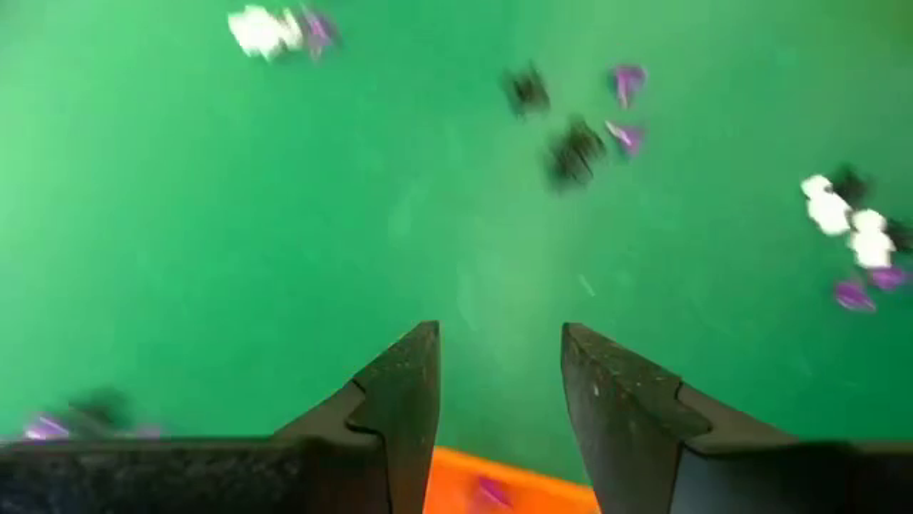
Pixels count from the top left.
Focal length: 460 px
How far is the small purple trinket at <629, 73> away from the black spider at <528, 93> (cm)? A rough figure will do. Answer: 7 centimeters
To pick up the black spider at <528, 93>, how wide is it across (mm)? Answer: 24 millimeters
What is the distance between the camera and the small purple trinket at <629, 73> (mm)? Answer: 297 millimeters
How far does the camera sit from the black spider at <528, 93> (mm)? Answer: 287 millimeters
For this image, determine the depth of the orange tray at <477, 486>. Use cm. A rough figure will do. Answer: 24 centimeters
